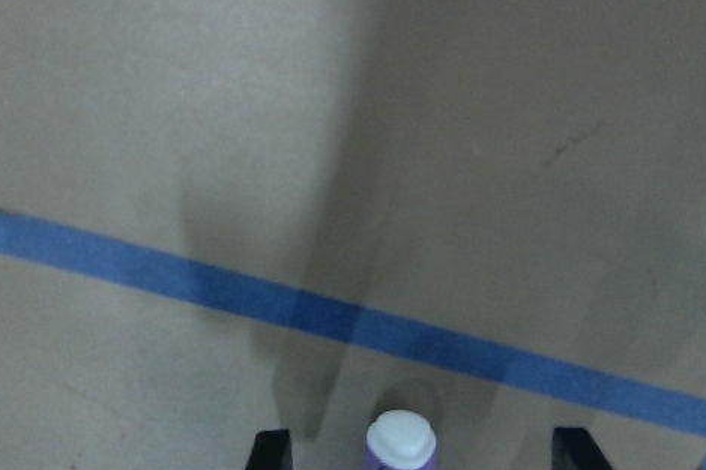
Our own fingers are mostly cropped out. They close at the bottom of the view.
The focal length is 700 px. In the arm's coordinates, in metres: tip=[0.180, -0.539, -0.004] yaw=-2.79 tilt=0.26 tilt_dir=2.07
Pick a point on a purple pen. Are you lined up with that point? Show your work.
Purple pen: pixel (400, 440)
Going straight down, the gripper lands at: (420, 464)
Error right in the image ~ -0.004 m
Error up in the image ~ 0.011 m
Image right, in the arm's axes = (cos(yaw), sin(yaw)) = (cos(-2.79), sin(-2.79)) = (-0.939, -0.344)
Image up, in the arm's axes = (-sin(yaw), cos(yaw)) = (0.344, -0.939)
Move = error right * image right + error up * image up = -0.004 * (-0.939, -0.344) + 0.011 * (0.344, -0.939) = (0.008, -0.009) m
Goal = tip + move = (0.180, -0.539) + (0.008, -0.009) = (0.188, -0.548) m
Length of the move = sqrt(0.008**2 + (-0.009)**2) = 0.012 m
Lined up (within 0.02 m)? 0.012 < 0.02, so yes
